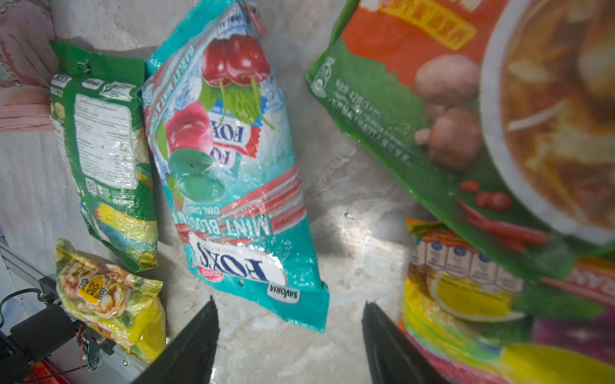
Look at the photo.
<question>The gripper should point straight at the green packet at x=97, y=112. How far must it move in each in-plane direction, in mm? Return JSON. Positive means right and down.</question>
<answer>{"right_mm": -136, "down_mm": -66}</answer>
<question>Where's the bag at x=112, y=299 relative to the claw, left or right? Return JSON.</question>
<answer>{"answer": "left"}</answer>
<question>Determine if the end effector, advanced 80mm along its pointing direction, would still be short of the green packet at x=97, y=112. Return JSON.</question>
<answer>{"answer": true}</answer>
